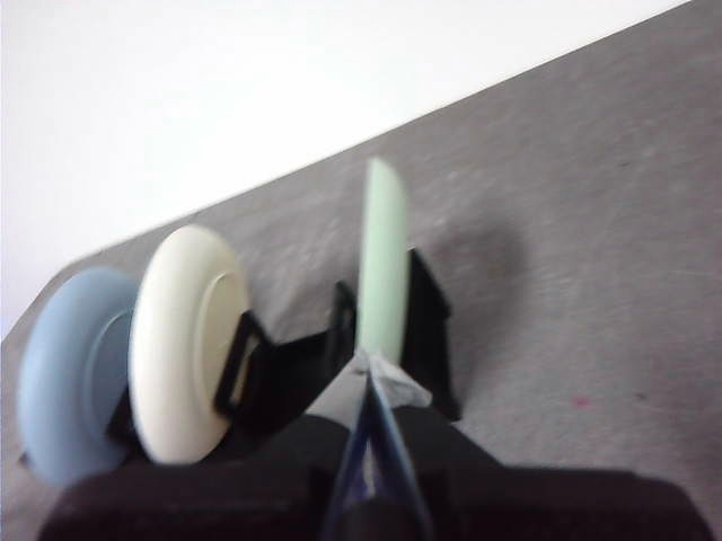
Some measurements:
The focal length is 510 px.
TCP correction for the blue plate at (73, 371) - left: 0.23 m, then down: 0.15 m
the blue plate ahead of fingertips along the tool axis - 0.23 m
